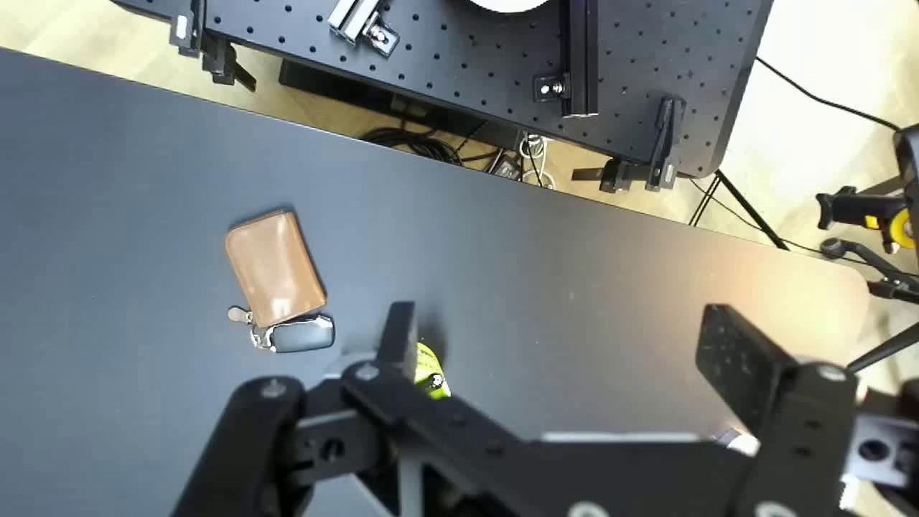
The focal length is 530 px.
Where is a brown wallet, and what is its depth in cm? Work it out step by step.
Position in the image: (266, 250)
Edges: (255, 219), (293, 317)
Size in pixels = sqrt((293 - 255)^2 + (317 - 219)^2) = 105 px
Actual size ≈ 11.4 cm
Depth = focal length * actual size / size in pixels = 530 * 11.4 / 105 = 57.5 cm
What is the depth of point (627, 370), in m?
0.697
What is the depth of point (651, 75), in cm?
59.4
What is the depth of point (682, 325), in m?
0.699
